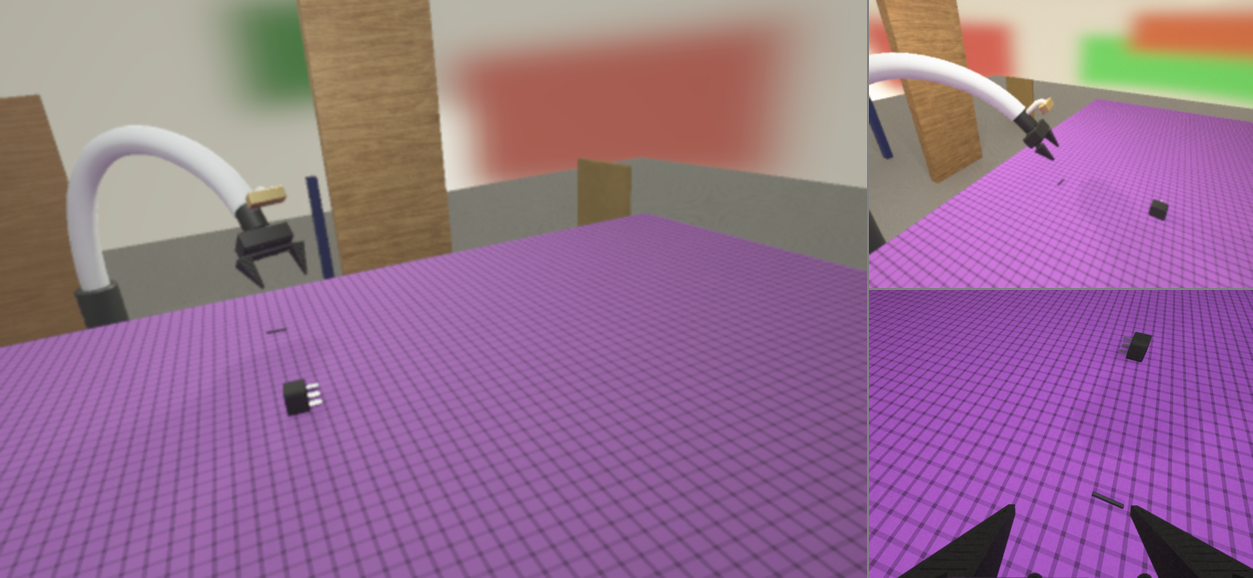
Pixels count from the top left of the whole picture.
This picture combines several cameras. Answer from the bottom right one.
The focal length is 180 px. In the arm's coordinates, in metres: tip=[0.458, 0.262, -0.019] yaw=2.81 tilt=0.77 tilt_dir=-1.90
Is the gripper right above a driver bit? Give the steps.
Driver bit: pixel (1108, 500)
Spot straight below the gripper: (1068, 523)
Gap right in the picture ≈ 0.043 m
Gap up in the picture ≈ 0.023 m
Picture right, in the arm's axes = (cos(yaw), sin(yaw)) = (cos(2.81), sin(2.81)) = (-0.946, 0.326)
Picture up, in the arm's axes = (-sin(yaw), cos(yaw)) = (-0.326, -0.946)
Move = gap right × picture right + gap up × picture up = 0.043 × (-0.946, 0.326) + 0.023 × (-0.326, -0.946) = (-0.048, -0.008) m
Target = tip + move = (0.458, 0.262) + (-0.048, -0.008) = (0.410, 0.254) m
Length of the move = √((-0.048)² + (-0.008)²) = 0.049 m
Lined up (within 0.02 m)? 0.049 ≥ 0.02, so no
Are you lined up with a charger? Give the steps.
Charger: pixel (1136, 346)
Spot straight below the gripper: (1068, 523)
Gap right in the picture ≈ 0.119 m
Gap up in the picture ≈ 0.269 m
Picture right, in the arm's axes = (cos(yaw), sin(yaw)) = (cos(2.81), sin(2.81)) = (-0.946, 0.326)
Picture up, in the arm's axes = (-sin(yaw), cos(yaw)) = (-0.326, -0.946)
Move = gap right × picture right + gap up × picture up = 0.119 × (-0.946, 0.326) + 0.269 × (-0.326, -0.946) = (-0.200, -0.216) m
Target = tip + move = (0.458, 0.262) + (-0.200, -0.216) = (0.258, 0.046) m
Length of the move = √((-0.200)² + (-0.216)²) = 0.294 m
Lined up (within 0.02 m)? 0.294 ≥ 0.02, so no
